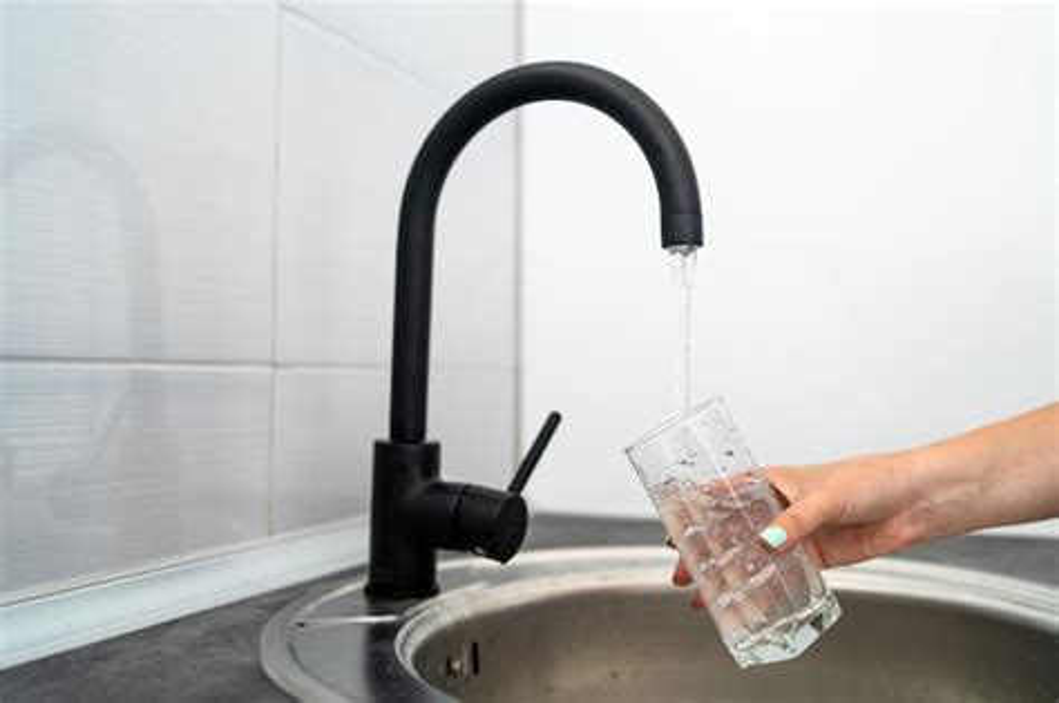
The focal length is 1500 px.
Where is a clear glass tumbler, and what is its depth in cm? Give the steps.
Position in the image: (729, 536)
Endpoints: (671, 420), (796, 655)
Apparent size = sqrt((796 - 671)^2 + (655 - 420)^2) = 266 px
True size: about 13.3 cm
Depth = focal length * true size / apparent size = 1500 * 13.3 / 266 = 75.0 cm
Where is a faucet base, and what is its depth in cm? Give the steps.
Position in the image: (403, 521)
Endpoints: (401, 596), (405, 445)
Apparent size = sqrt((405 - 401)^2 + (596 - 445)^2) = 151 px
True size: about 8.7 cm
Depth = focal length * true size / apparent size = 1500 * 8.7 / 151 = 86.4 cm
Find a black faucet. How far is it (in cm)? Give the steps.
Position in the image: (407, 447)
Endpoints: (385, 594), (582, 68)
Apparent size = sqrt((582 - 385)^2 + (594 - 68)^2) = 562 px
True size: about 32.1 cm
Depth = focal length * true size / apparent size = 1500 * 32.1 / 562 = 85.7 cm
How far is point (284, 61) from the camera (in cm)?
95.5
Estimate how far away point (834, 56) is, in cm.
117.9
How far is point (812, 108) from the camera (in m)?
1.182
